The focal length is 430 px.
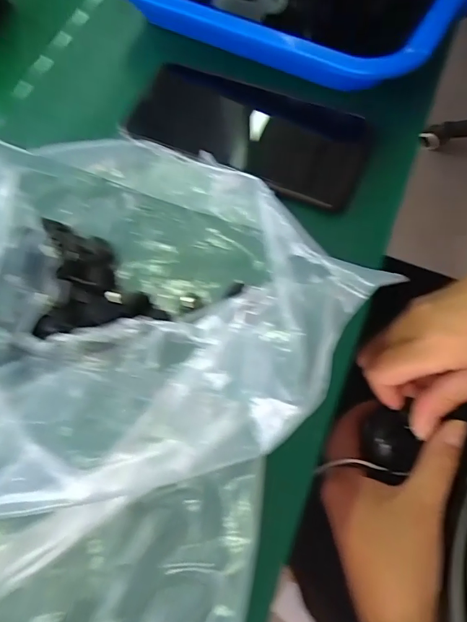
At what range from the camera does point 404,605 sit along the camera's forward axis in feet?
0.871

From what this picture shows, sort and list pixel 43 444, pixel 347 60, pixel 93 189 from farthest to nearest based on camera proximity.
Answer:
1. pixel 93 189
2. pixel 347 60
3. pixel 43 444

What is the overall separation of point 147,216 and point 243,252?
0.068m

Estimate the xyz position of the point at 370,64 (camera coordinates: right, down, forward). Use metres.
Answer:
(0.083, -0.152, 0.255)

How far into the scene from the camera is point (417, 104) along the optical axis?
28.7 cm

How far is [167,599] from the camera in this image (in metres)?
0.205

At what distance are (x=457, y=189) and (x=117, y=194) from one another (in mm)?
1224

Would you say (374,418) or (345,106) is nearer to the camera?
(345,106)

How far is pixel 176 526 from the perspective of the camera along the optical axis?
21.5 centimetres

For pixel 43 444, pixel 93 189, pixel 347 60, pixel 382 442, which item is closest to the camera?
pixel 43 444

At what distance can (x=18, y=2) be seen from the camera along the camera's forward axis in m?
0.368

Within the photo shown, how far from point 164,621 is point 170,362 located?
0.360 ft

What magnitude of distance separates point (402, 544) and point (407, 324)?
13.1 cm

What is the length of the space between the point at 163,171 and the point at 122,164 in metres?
0.027

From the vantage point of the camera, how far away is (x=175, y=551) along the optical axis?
21.2 cm

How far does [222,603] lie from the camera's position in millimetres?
205

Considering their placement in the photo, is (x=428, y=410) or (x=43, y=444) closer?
(x=43, y=444)

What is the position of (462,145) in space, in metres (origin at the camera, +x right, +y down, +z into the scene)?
(0.600, -0.442, 1.127)

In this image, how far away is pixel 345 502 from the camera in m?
0.300

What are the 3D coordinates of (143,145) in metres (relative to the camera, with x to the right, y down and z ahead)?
(-0.059, -0.108, 0.270)

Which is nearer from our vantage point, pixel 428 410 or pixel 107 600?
pixel 107 600

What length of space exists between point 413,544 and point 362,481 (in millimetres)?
42

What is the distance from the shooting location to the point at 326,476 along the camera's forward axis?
0.311m
